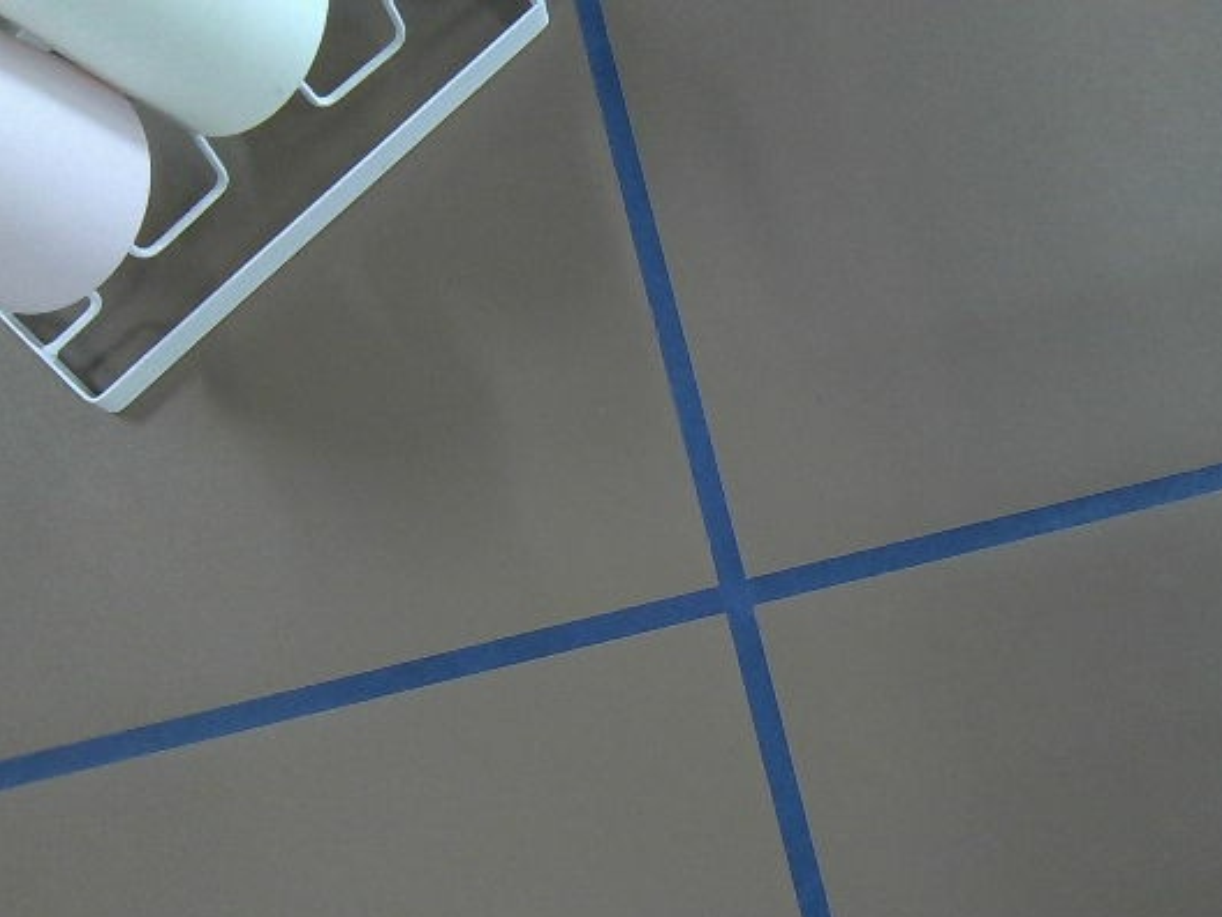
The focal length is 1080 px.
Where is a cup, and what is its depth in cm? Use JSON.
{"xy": [72, 140], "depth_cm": 29.5}
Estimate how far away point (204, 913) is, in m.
0.370
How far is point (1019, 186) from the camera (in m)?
0.416
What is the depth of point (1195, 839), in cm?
38.3
